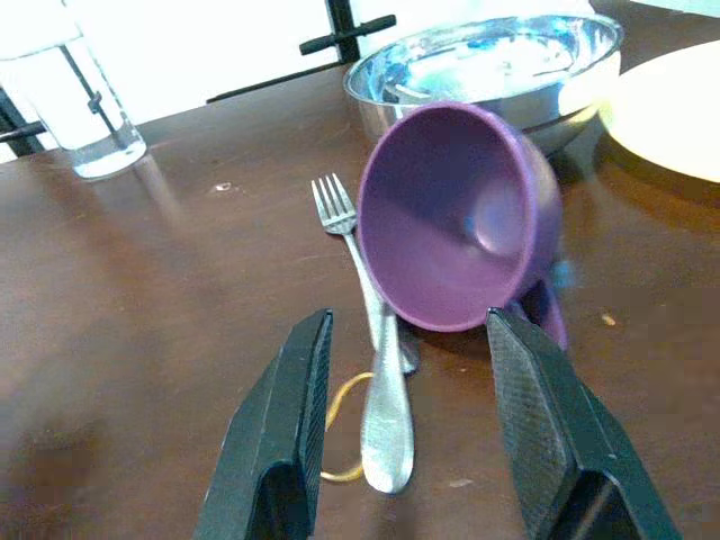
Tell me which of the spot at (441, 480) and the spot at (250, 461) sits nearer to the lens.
spot at (250, 461)
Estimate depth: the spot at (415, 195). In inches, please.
8.2
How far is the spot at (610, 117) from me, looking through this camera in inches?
10.5
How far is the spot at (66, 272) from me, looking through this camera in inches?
13.0
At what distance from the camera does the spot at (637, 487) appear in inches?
2.5
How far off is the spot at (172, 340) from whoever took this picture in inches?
9.8
